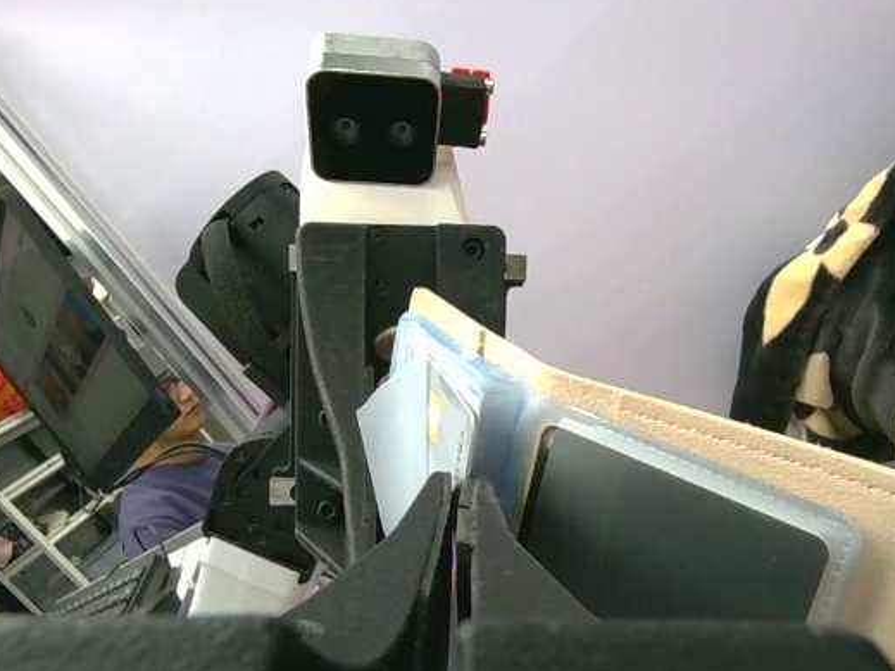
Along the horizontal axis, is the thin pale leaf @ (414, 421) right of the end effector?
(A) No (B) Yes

(A) No

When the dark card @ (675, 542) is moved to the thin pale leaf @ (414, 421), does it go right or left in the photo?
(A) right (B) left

(B) left

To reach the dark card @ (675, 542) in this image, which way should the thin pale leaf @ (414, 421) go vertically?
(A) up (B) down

(B) down

